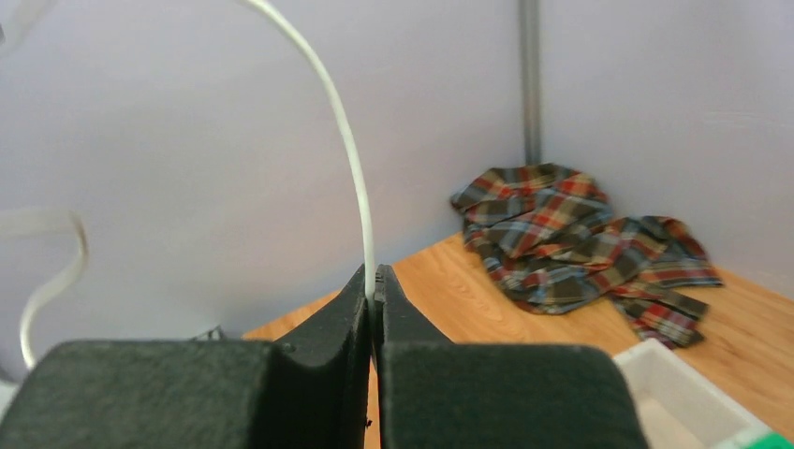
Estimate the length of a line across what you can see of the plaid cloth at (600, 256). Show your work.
Physical size ≈ 41.0 cm
Endpoints: (455, 208), (689, 286)
Apparent size = √((689 - 455)² + (286 - 208)²) = 247 px
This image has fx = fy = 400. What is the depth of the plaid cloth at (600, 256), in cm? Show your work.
Distance = focal length × physical size / apparent size = 400 × 41.0 / 247 = 66.4 cm
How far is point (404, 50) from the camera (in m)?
0.68
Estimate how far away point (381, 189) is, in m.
0.77
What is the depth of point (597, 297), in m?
0.60
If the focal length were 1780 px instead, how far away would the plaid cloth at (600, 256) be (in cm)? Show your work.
Distance = focal length × physical size / apparent size = 1780 × 41.0 / 247 = 295.5 cm
